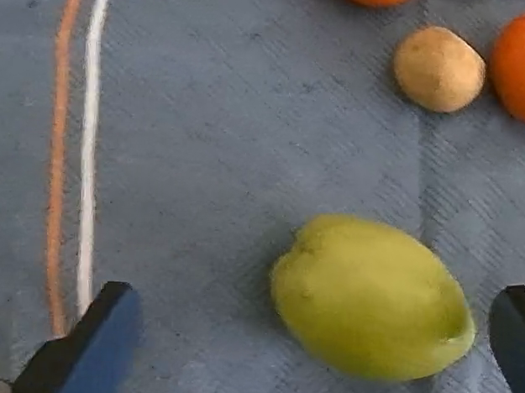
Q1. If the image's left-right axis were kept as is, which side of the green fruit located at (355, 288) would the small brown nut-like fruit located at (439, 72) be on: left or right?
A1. right

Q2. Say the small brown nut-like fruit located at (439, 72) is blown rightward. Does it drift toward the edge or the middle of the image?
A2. the edge

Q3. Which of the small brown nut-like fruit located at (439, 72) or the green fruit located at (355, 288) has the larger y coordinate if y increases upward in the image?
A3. the small brown nut-like fruit

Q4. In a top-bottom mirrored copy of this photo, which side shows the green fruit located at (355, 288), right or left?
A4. right

